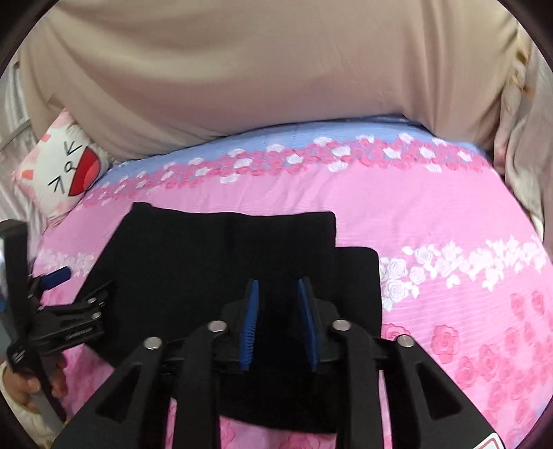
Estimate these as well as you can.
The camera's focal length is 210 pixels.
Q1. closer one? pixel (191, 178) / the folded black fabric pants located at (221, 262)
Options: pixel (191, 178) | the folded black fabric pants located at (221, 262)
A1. the folded black fabric pants located at (221, 262)

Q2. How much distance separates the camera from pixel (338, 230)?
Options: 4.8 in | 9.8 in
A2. 9.8 in

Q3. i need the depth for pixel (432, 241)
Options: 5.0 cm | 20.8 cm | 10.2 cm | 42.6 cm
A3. 20.8 cm

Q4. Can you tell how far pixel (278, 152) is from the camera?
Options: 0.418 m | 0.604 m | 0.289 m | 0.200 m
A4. 0.418 m

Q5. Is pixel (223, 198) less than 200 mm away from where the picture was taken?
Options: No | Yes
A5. No

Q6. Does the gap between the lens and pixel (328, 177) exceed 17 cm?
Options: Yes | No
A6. Yes

